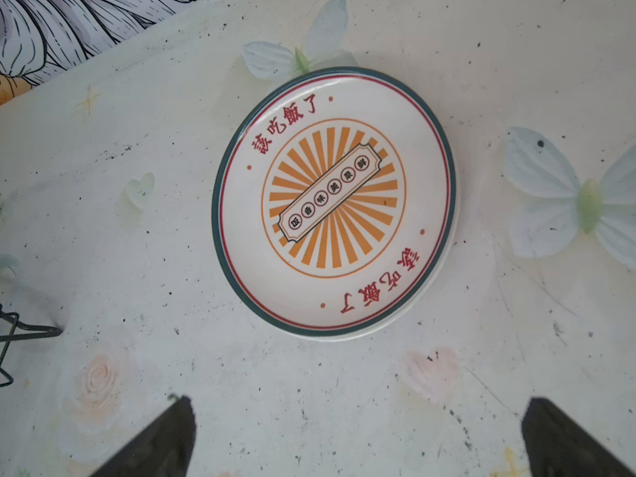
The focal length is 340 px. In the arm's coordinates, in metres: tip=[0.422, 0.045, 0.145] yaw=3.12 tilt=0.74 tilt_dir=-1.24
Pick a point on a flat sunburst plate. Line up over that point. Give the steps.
Flat sunburst plate: pixel (336, 204)
Where the gripper would land: (418, 353)
Gap right in the picture ≈ -0.054 m
Gap up in the picture ≈ 0.096 m
Picture right, in the arm's axes = (cos(yaw), sin(yaw)) = (cos(3.12), sin(3.12)) = (-1.000, 0.022)
Picture up, in the arm's axes = (-sin(yaw), cos(yaw)) = (-0.022, -1.000)
Move = gap right * picture right + gap up * picture up = -0.054 * (-1.000, 0.022) + 0.096 * (-0.022, -1.000) = (0.052, -0.097) m
New position = tip + move = (0.422, 0.045) + (0.052, -0.097) = (0.474, -0.052) m
Distance to move = sqrt(0.052^2 + (-0.097)^2) = 0.110 m
Lined up before the move (within 0.02 m)? 0.110 >= 0.02, so no
